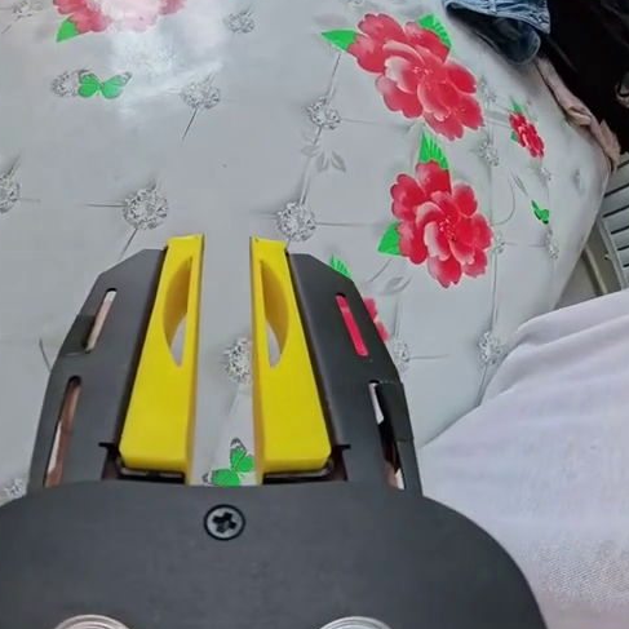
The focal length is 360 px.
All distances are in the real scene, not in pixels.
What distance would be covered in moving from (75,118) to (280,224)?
0.715 ft

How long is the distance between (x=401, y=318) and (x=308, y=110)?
233 mm

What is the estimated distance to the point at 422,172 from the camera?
0.397 metres

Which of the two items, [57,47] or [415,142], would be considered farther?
[415,142]

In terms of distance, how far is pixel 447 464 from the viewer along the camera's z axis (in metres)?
0.324

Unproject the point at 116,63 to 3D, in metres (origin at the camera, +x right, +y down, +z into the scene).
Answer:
(-0.189, -0.247, 0.267)

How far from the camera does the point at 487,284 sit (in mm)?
414

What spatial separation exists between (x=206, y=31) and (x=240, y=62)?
61 millimetres

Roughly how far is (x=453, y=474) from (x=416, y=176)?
0.305m

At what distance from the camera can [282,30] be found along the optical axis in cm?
35.0

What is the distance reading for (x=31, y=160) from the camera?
0.229 m

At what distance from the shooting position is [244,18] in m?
0.332

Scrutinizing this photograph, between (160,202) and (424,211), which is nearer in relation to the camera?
(160,202)

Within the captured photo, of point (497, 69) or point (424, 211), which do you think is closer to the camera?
point (424, 211)

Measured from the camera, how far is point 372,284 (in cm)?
34.9

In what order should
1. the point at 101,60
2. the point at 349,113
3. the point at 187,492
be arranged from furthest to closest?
1. the point at 349,113
2. the point at 101,60
3. the point at 187,492

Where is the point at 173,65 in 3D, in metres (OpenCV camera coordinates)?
(-0.134, -0.251, 0.291)

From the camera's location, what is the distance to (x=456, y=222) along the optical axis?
0.407 metres

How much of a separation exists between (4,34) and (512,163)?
68.5 centimetres

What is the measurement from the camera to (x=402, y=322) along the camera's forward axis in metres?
0.357

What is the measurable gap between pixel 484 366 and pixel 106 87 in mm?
490

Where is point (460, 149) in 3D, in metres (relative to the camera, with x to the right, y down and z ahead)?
(0.199, -0.202, 0.432)

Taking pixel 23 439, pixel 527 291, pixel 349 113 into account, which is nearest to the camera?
pixel 23 439
